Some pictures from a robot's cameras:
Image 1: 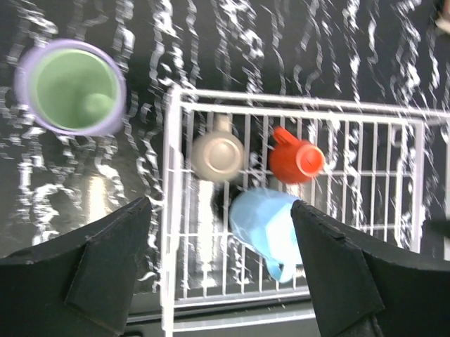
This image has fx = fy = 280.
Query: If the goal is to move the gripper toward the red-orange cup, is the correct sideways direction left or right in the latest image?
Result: right
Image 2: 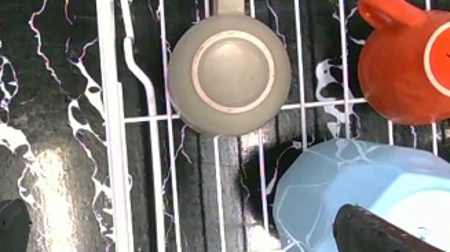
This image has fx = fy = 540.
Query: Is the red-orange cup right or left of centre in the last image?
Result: right
